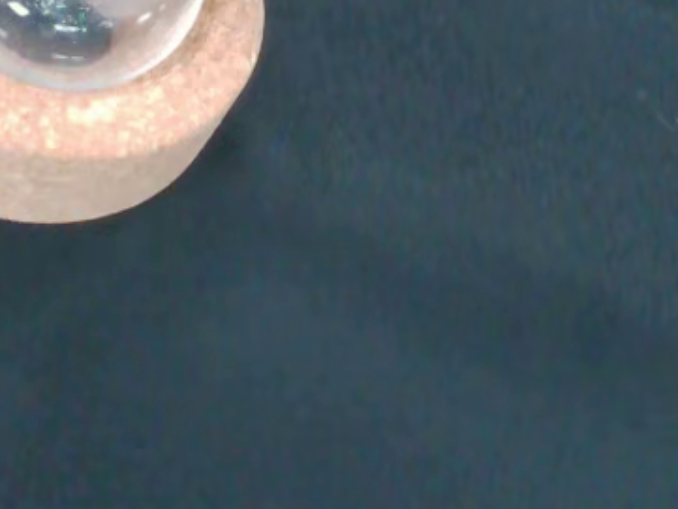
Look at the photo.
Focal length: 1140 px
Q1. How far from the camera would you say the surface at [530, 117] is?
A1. 284 millimetres

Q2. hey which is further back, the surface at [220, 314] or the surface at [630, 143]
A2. the surface at [630, 143]

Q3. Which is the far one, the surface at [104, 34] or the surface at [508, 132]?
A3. the surface at [508, 132]

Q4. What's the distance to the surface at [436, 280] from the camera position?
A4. 254 millimetres

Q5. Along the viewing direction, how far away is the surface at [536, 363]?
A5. 258 millimetres

